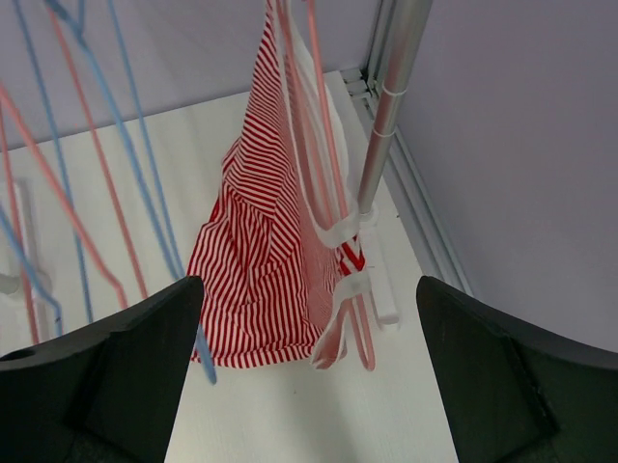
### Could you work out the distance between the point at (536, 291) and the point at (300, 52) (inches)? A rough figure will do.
About 16in, straight-line.

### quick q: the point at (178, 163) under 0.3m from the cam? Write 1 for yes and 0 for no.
0

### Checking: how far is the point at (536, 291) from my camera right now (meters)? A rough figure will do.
Somewhere near 0.48m.

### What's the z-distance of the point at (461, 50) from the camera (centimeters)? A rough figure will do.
That's 48cm.

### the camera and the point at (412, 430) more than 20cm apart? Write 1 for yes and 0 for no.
1

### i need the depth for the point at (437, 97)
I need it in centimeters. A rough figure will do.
Somewhere near 57cm.

